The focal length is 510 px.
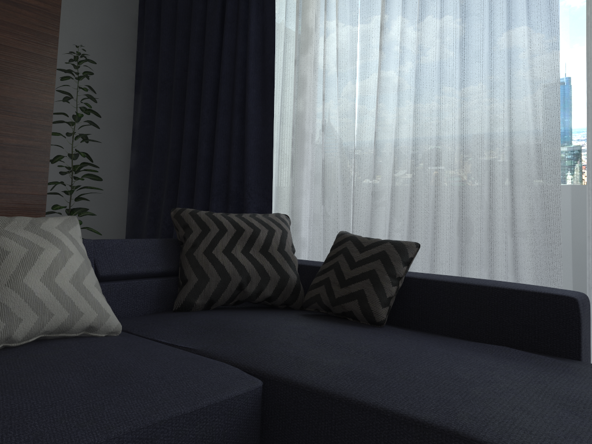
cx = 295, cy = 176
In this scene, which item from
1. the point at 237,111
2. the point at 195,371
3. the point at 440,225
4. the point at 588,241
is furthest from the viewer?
the point at 237,111

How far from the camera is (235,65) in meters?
3.62

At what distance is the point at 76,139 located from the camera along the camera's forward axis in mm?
3438

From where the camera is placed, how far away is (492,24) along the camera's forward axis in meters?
2.57

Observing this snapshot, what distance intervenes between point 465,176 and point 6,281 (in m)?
2.03

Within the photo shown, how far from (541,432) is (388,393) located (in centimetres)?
33

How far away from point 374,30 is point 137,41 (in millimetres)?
2332

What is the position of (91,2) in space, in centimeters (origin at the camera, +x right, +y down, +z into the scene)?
(-165, -140, 411)

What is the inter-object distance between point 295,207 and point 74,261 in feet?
5.71

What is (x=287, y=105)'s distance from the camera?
3.41 m

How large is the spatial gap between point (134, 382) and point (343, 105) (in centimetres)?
221

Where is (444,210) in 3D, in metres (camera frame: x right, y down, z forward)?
(0.78, 0.18, 2.67)

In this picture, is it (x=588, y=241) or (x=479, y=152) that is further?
(x=479, y=152)

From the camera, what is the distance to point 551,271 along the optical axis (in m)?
2.32

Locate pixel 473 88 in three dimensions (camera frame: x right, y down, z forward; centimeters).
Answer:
(91, -45, 262)

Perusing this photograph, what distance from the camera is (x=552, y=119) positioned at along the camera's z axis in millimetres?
2367

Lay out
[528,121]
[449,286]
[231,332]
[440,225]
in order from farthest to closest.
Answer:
[440,225] → [528,121] → [449,286] → [231,332]

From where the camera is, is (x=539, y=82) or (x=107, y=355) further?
(x=539, y=82)

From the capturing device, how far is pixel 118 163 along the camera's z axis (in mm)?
4270

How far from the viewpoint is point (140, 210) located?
4.23 metres

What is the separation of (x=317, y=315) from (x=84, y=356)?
97cm

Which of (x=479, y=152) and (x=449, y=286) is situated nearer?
(x=449, y=286)

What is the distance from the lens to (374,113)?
3018mm
